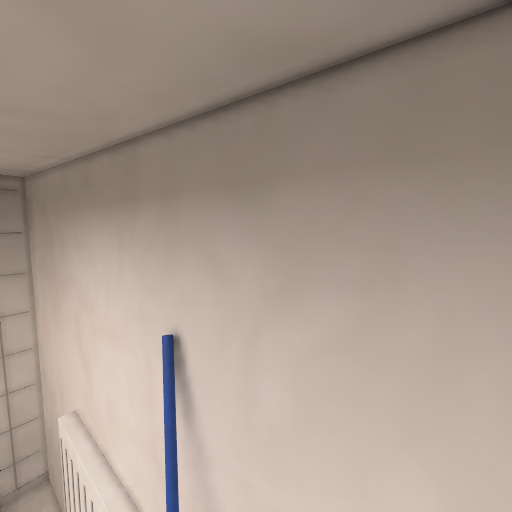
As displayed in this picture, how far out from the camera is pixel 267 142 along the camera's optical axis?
45.4 centimetres

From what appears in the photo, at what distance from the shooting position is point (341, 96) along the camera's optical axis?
1.199 feet

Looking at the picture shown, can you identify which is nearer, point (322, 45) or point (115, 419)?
point (322, 45)

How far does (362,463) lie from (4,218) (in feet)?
7.983

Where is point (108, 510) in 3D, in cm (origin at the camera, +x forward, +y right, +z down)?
(96.4, -56.3, 97.1)

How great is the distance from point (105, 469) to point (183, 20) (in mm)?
1582

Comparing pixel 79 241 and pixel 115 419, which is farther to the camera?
pixel 79 241

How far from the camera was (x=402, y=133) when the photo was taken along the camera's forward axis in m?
0.321

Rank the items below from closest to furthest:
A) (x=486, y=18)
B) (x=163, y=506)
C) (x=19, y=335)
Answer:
(x=486, y=18) < (x=163, y=506) < (x=19, y=335)

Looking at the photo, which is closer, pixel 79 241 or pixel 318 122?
pixel 318 122

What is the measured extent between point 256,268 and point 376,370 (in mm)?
258

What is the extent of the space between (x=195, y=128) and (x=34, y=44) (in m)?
0.282

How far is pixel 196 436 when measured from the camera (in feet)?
2.217

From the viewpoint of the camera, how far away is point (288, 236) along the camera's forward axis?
1.449 ft

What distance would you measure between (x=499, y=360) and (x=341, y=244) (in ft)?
0.720

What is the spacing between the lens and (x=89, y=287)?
1.121m

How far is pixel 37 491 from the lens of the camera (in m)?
2.060

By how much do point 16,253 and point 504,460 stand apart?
255.8cm

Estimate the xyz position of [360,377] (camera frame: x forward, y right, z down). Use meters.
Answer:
(0.381, 0.158, 0.183)

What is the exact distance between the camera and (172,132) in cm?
63.4

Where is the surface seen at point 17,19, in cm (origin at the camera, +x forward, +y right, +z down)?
(30.6, -28.9, -28.7)

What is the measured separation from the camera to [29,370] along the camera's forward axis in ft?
6.485

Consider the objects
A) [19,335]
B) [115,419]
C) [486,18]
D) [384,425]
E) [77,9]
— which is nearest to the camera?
[486,18]
